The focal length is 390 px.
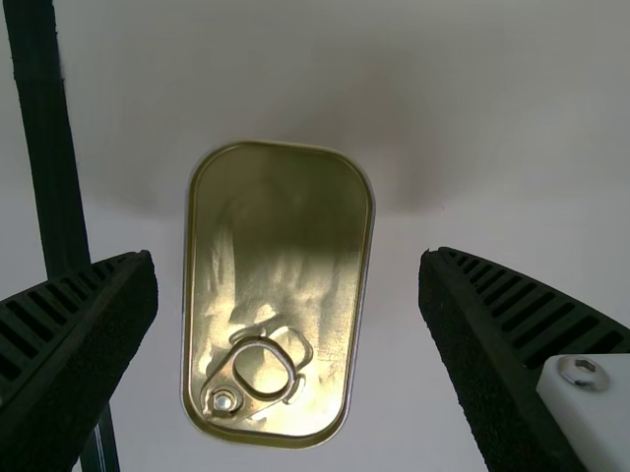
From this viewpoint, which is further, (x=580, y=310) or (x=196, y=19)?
(x=196, y=19)

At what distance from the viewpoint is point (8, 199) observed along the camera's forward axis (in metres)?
0.163

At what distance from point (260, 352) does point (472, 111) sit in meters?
0.125

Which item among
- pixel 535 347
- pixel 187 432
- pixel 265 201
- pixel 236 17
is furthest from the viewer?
pixel 187 432

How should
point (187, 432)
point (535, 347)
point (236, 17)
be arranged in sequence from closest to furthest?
point (535, 347)
point (236, 17)
point (187, 432)

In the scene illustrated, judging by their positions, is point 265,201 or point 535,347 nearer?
point 535,347

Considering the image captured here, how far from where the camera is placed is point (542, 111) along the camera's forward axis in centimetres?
15.7

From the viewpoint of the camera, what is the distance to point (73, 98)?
156 millimetres

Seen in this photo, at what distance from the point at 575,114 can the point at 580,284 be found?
0.074 meters

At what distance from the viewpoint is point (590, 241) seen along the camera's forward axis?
0.167m

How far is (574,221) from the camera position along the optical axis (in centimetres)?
16.6

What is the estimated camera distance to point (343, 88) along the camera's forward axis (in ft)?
0.509

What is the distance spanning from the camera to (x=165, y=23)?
0.150 meters

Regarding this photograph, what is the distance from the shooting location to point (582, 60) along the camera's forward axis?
15.4 cm

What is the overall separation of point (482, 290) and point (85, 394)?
90 millimetres

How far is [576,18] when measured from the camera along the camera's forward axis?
15.1 cm

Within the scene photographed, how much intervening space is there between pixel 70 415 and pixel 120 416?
13.1 cm

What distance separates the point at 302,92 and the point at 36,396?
0.132m

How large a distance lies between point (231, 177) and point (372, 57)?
0.268ft

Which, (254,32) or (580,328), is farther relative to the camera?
(254,32)

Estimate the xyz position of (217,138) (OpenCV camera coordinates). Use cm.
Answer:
(-4.0, -4.0, 15.9)

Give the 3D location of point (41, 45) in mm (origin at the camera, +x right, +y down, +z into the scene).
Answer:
(-109, -75, 152)

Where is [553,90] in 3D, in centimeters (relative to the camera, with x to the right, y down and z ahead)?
(9.7, -5.9, 15.6)
